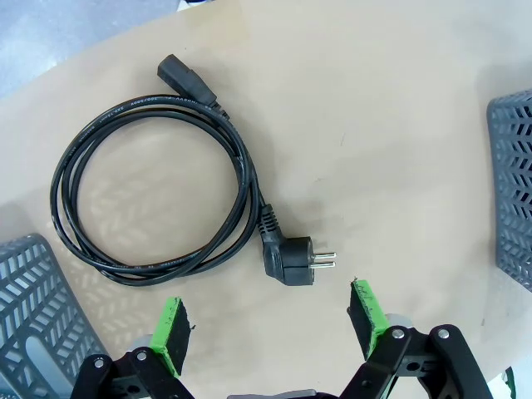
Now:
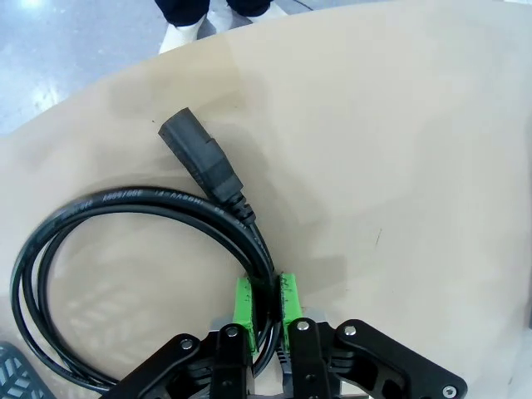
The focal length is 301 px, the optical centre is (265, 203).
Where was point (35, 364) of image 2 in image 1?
[57, 251]
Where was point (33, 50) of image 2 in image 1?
[49, 20]
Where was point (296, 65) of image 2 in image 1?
[285, 17]
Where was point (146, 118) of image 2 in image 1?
[182, 46]
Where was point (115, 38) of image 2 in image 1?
[130, 11]
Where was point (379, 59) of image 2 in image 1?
[345, 16]
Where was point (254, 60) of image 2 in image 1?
[257, 13]
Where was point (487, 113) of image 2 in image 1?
[436, 61]
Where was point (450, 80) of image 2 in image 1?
[402, 34]
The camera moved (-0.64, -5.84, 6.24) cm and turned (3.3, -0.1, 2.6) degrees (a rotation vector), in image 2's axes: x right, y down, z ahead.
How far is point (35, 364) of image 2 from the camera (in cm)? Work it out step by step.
Match in image 1: (57, 251)
Lens distortion: too large to triangulate
Depth ≈ 15.5 cm
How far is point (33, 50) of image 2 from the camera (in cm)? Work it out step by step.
Match in image 1: (49, 20)
Lens distortion: too large to triangulate
Depth ≈ 82.9 cm
